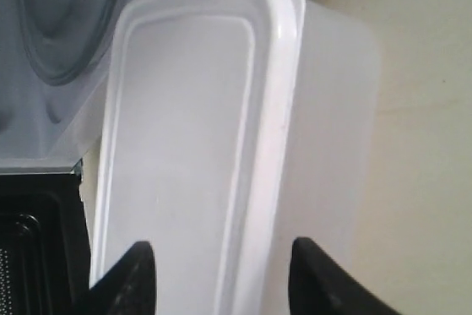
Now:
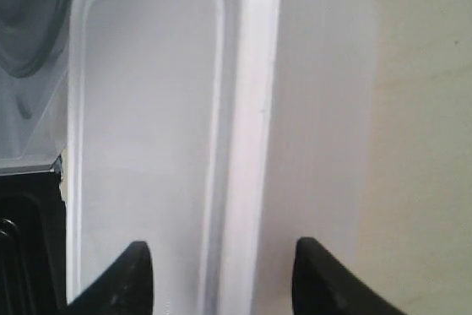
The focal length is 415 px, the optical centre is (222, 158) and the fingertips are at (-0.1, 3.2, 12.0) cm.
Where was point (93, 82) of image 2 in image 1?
[130, 94]
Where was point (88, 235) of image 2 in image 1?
[115, 229]
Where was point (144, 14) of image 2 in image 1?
[184, 41]
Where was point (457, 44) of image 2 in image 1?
[444, 82]
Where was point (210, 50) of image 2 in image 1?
[241, 76]
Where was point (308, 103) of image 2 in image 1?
[318, 124]
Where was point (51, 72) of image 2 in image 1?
[85, 82]
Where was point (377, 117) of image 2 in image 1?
[375, 139]
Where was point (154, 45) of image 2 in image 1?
[191, 67]
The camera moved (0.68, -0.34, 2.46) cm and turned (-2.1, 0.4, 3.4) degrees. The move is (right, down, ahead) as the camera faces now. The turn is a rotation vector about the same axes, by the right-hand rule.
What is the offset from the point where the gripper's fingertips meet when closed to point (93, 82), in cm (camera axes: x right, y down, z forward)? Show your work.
Same point in image 1: (130, 94)
Lens distortion: small
Corrected for the turn = (130, 94) rotated by (2.1, -0.4, -3.4) degrees = (122, 84)
Shift in x = 122 - 93 = 29 px
Pixels from centre = 122 - 222 = -100 px
Depth = (focal length * move right - pixels from centre * move ahead) / shift = (415 * 0.68 - (-100) * 2.46) / 29 = (282.2 - (-246)) / 29 = 528.2 / 29 = 18.2 cm
Right of the camera = (x - centre x) * depth / focal length = (93 - 222) * 18.2 / 415 = -5.7 cm
Down from the camera = (y - centre y) * depth / focal length = (82 - 158) * 18.2 / 415 = -3.3 cm
Offset = (right, down, depth) - fingertips = (-5.7, -3.3, 18.2) - (-0.1, 3.2, 12.0) = (-5.6, -6.5, 6.2) cm
Between the fingers? no
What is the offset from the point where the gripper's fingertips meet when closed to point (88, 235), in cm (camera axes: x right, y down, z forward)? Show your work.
Same point in image 1: (115, 229)
Lens distortion: small
Corrected for the turn = (115, 229) rotated by (2.1, -0.4, -3.4) degrees = (116, 220)
Shift in x = 116 - 88 = 28 px
Pixels from centre = 116 - 222 = -106 px
Depth = (focal length * move right - pixels from centre * move ahead) / shift = (415 * 0.68 - (-106) * 2.46) / 28 = (282.2 - (-260.76)) / 28 = 542.96 / 28 = 19.4 cm
Right of the camera = (x - centre x) * depth / focal length = (88 - 222) * 19.4 / 415 = -6.3 cm
Down from the camera = (y - centre y) * depth / focal length = (235 - 158) * 19.4 / 415 = 3.6 cm
Offset = (right, down, depth) - fingertips = (-6.3, 3.6, 19.4) - (-0.1, 3.2, 12.0) = (-6.2, 0.4, 7.4) cm
Between the fingers? no
